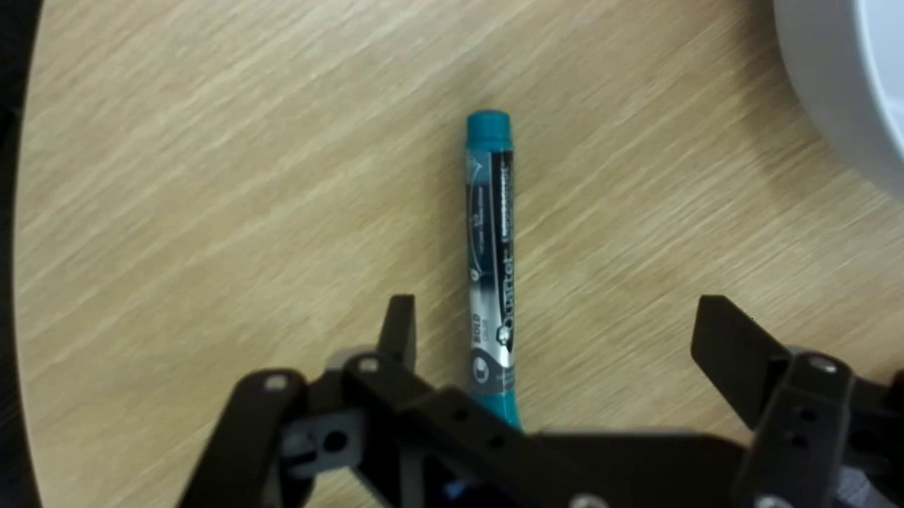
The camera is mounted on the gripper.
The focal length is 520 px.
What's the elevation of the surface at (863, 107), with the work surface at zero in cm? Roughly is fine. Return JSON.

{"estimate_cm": 4}

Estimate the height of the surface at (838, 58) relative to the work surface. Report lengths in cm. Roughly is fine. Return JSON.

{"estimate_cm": 3}

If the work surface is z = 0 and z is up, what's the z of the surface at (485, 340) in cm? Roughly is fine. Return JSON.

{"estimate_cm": 2}

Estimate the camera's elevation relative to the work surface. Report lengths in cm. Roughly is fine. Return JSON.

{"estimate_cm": 17}

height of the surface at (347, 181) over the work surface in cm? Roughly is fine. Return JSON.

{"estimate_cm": 0}

